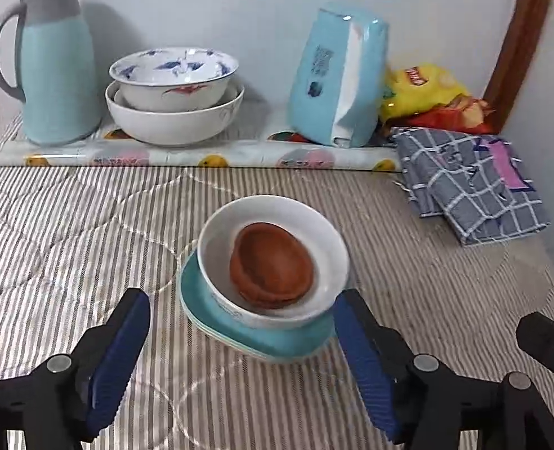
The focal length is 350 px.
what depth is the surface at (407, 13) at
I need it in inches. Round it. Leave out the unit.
20
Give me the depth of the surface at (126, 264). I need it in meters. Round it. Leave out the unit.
0.33
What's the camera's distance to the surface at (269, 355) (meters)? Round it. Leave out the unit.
0.26
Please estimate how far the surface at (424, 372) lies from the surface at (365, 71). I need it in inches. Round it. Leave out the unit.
15
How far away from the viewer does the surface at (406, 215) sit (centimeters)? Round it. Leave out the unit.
45
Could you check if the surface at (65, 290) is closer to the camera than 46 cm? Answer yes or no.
yes
